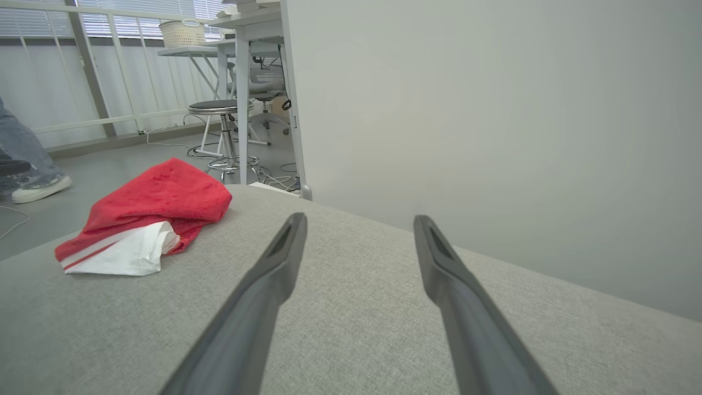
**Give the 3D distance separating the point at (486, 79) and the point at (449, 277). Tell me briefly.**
They're about 46.0 centimetres apart.

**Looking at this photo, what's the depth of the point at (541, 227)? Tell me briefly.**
45.6 centimetres or so.

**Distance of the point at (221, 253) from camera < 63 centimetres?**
Yes

